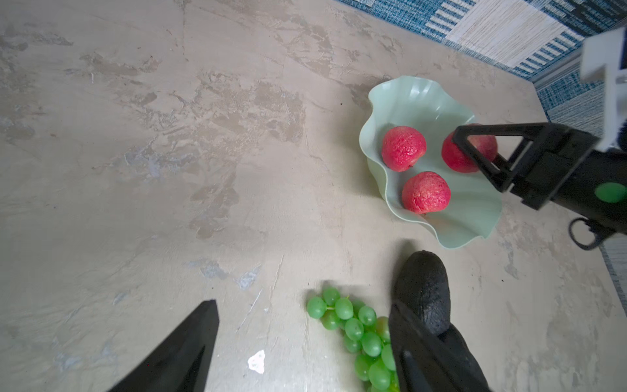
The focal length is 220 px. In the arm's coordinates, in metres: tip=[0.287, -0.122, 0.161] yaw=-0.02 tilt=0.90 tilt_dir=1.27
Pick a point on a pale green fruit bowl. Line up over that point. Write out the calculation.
Pale green fruit bowl: pixel (410, 101)
Going straight down, the gripper lands at: (252, 299)
Gap right in the image ≈ 0.208 m
Gap up in the image ≈ 0.252 m
Image right, in the arm's axes = (cos(yaw), sin(yaw)) = (cos(-0.02), sin(-0.02)) = (1.000, -0.020)
Image up, in the arm's axes = (-sin(yaw), cos(yaw)) = (0.020, 1.000)
Move = gap right × image right + gap up × image up = 0.208 × (1.000, -0.020) + 0.252 × (0.020, 1.000) = (0.213, 0.248) m
New position = tip + move = (0.287, -0.122) + (0.213, 0.248) = (0.500, 0.126) m
Length of the move = √(0.213² + 0.248²) = 0.327 m
Lined up to begin with (within 0.02 m)? 0.327 ≥ 0.02, so no
